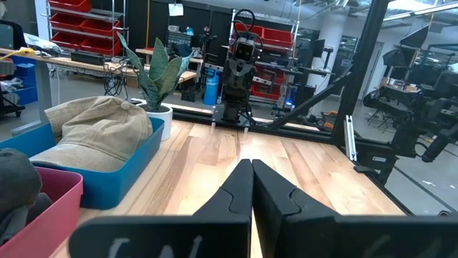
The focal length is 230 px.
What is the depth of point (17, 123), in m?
2.62
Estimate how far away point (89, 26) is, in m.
4.86
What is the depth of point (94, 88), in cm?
375.0
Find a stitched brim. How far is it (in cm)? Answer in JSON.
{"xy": [67, 155], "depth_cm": 33.3}
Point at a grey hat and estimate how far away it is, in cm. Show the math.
Location: (19, 175)
Edges: (21, 152), (21, 206)
Span in pixels = 206 - 152 = 54 px
Actual span ≈ 5.0 cm
Depth = focal length · actual span / span in pixels = 230 · 5.0 / 54 = 21.3 cm
